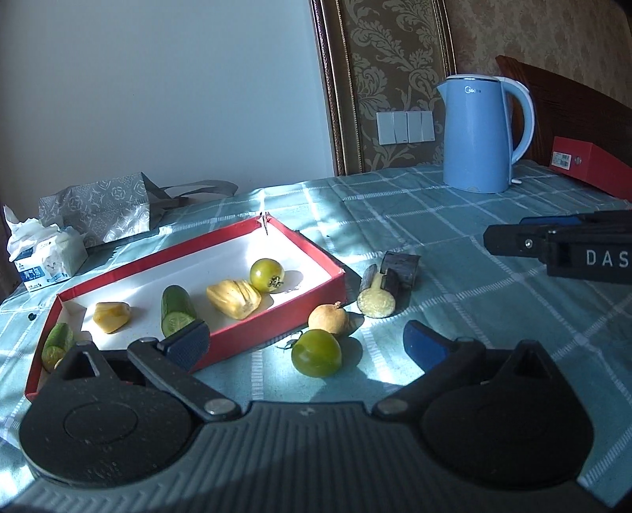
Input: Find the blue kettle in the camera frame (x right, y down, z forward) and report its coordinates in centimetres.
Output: (32.7, -22.3, 45.3)
